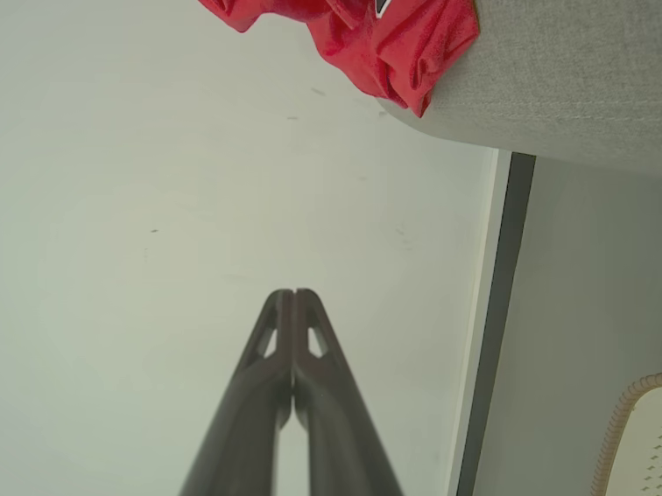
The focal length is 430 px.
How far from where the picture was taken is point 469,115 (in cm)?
29.1

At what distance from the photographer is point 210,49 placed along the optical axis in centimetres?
56.2

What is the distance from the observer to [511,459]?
0.749 meters

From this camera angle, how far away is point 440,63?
0.812 ft

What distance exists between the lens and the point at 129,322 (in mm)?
656

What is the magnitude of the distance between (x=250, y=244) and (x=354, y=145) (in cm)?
21.3

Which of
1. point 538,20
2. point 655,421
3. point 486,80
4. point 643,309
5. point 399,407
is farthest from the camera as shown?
point 399,407

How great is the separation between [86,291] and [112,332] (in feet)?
0.260

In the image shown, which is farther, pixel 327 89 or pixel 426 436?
pixel 426 436

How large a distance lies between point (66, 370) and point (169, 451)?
24.2 centimetres

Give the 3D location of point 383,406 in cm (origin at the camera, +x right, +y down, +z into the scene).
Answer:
(9.9, 30.4, 79.0)

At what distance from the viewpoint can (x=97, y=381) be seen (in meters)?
0.678

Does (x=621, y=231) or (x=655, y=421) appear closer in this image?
(x=655, y=421)

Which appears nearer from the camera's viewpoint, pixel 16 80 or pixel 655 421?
pixel 655 421

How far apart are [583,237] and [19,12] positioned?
783 mm

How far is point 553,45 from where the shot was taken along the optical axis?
0.188m

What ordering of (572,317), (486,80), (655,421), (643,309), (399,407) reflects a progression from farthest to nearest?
(399,407) → (572,317) → (643,309) → (655,421) → (486,80)

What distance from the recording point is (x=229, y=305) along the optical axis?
67.8 cm

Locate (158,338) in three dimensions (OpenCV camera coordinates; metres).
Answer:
(-0.287, 0.151, 0.675)

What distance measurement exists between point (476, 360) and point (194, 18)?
2.333ft

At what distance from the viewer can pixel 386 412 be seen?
2.614 feet

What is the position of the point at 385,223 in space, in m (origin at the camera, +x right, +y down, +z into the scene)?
(0.084, -0.038, 0.678)

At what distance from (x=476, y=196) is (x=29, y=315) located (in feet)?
2.389
